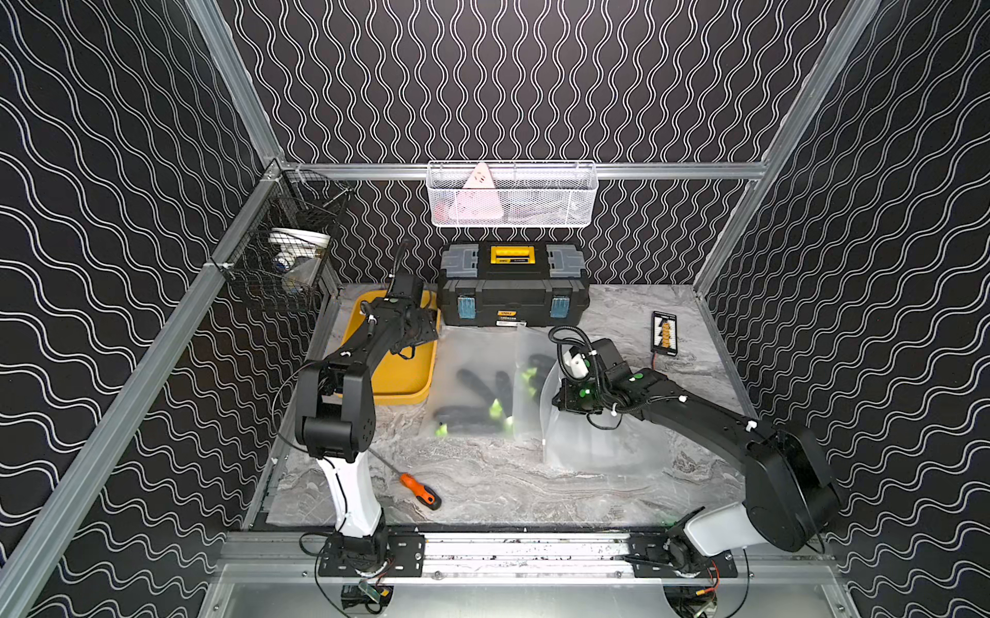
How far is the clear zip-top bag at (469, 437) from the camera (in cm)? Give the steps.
Actual span ≈ 20.3 cm
Endpoints: (426, 434), (512, 440)
Apparent span = √((512 − 426)² + (440 − 434)²) = 86 px
Focal length ≈ 380 px
Depth = focal length × actual span / apparent span = 380 × 20.3 / 86 = 89.7 cm
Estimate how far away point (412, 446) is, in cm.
90.4
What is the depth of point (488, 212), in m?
0.899
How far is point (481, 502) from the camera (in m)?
0.827
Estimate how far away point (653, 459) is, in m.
0.889
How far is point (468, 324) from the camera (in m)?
1.102
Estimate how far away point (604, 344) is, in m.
0.695
